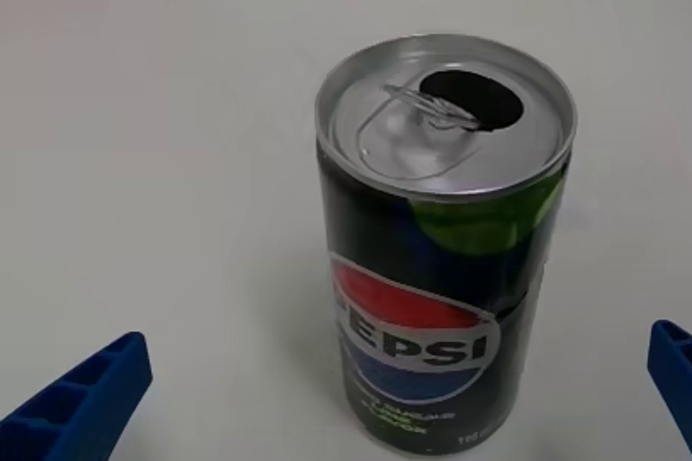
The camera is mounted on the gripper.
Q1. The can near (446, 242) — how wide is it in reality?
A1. 48 mm

